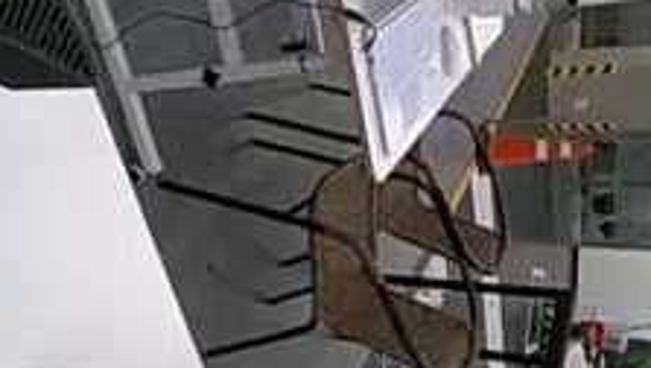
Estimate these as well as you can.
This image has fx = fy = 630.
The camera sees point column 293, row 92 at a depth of 2.33 meters.
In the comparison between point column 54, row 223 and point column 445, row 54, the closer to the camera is point column 54, row 223.
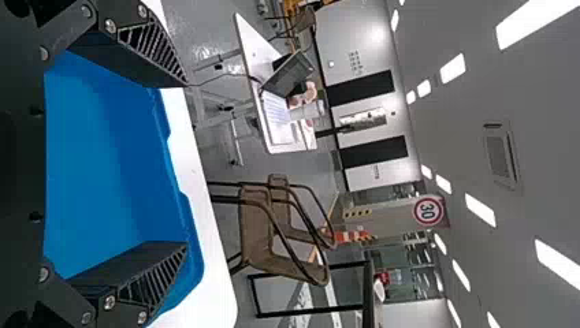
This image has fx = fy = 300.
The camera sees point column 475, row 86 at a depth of 4.29 meters.
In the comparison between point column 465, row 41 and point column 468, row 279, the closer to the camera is point column 465, row 41.
